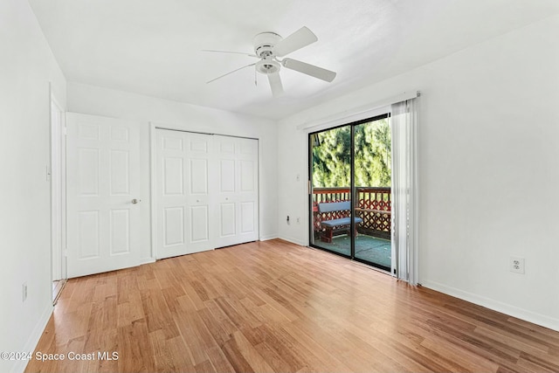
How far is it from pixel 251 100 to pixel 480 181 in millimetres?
3088

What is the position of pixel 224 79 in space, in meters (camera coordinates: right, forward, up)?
(-0.70, 2.94, 1.34)

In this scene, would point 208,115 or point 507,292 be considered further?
point 208,115

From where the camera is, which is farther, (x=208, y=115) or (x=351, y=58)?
(x=208, y=115)

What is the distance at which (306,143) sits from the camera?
4320mm

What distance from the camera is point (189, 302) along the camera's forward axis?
230 cm

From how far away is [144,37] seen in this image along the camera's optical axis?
6.78 feet

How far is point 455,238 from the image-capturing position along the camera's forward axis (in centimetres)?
240

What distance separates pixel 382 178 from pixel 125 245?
12.4ft

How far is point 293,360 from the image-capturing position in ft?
5.09

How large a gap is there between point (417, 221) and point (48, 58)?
4.09 m

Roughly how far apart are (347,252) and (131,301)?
292 cm

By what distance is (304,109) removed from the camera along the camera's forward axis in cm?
425

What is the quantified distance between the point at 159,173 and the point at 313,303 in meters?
2.92

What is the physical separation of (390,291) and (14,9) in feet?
12.4

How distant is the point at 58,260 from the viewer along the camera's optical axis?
9.20ft

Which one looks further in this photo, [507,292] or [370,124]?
[370,124]

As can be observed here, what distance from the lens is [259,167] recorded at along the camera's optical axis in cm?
475

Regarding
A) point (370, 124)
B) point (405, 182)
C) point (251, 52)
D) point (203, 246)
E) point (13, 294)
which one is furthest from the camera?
point (203, 246)

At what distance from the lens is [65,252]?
9.43 ft

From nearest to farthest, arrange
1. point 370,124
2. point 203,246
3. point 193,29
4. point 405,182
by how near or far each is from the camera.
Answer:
point 193,29 → point 405,182 → point 370,124 → point 203,246

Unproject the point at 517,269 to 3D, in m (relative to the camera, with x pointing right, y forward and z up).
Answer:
(2.07, 2.04, -0.72)

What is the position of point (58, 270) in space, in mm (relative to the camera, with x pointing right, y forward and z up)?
(-2643, 2805, -1005)
